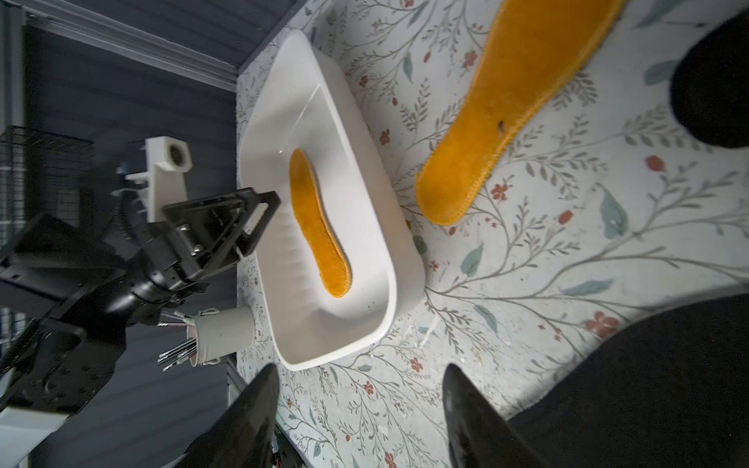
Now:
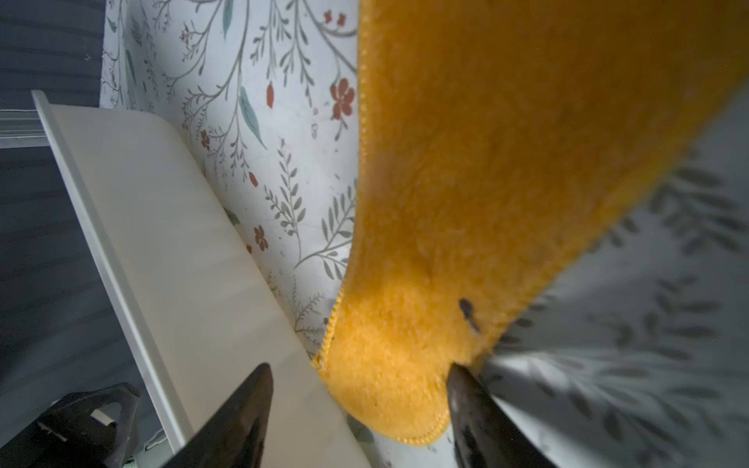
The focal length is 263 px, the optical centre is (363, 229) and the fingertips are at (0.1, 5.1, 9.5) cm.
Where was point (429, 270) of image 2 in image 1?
[491, 112]
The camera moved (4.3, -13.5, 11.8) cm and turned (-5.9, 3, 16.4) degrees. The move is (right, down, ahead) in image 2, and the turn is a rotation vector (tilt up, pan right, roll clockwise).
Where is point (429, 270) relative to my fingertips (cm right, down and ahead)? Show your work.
In image 1: (491, 112)
Lens distortion: small, but non-square pixels can throw off triangulation
Estimated depth ≈ 8.8 cm
Right of the camera = (x - centre x) * depth / focal length = (429 - 363) * 8.8 / 263 = 2.2 cm
Down from the camera = (y - centre y) * depth / focal length = (270 - 229) * 8.8 / 263 = 1.4 cm
From the fingertips = (right, down, depth) - fingertips = (2.2, 1.4, 8.8) - (0.1, 5.1, 9.5) = (2.1, -3.7, -0.7) cm
Would the fingertips close on that exact spot? no
